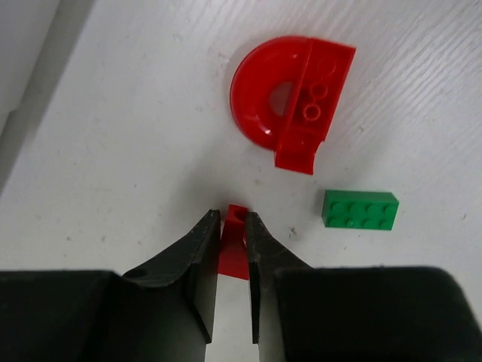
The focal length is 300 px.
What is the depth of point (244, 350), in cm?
19.7
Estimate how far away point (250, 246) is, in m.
0.098
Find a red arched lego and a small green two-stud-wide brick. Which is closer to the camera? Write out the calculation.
Red arched lego: pixel (313, 64), depth ≈ 10.5 cm
Small green two-stud-wide brick: pixel (347, 209), depth ≈ 13.5 cm
Compare the depths: 10.5 < 13.5
Answer: red arched lego
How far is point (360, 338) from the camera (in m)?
0.029
